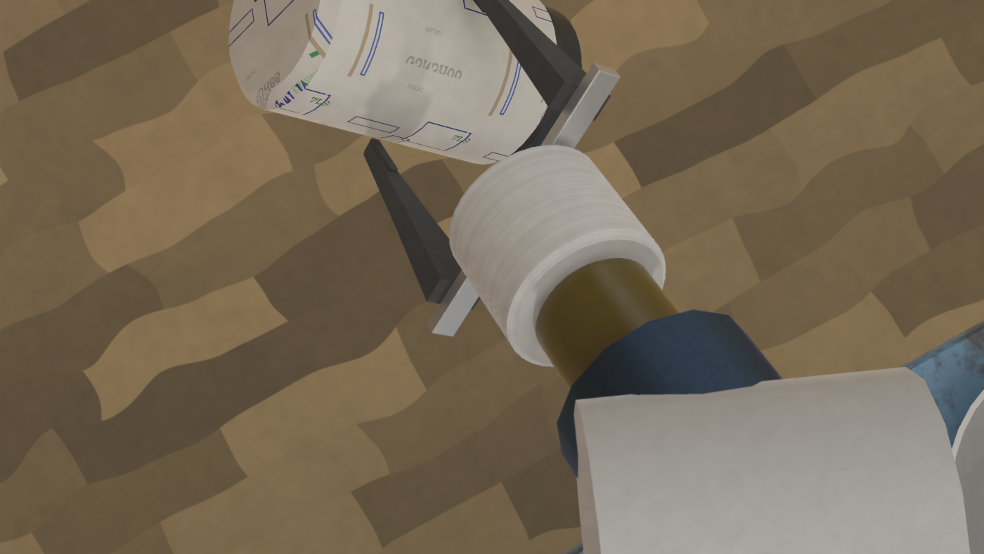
### As seen in the photo, which lies farther from the camera: the jar near (398, 71) or the spot at (982, 534)? Reply in plain English.
The spot at (982, 534) lies farther out.

### What is the distance between the camera and the spot at (432, 447), in mm? Reply in plain English.
1559 mm from the camera.

### Depth-wise, which is further back, the spot at (825, 518) or the spot at (325, 47)? Reply in plain English.
I'd go with the spot at (325, 47).

### How far from the camera would you say the spot at (308, 131) is, in mm? Reply in plain English.
1588 mm, roughly.

### Estimate how far from the lens the spot at (761, 48) is. I need it in mm. Reply in plain English.
1598 mm.

### how about the spot at (561, 55), is it farther than 300 mm from the camera
Answer yes or no.
Yes.

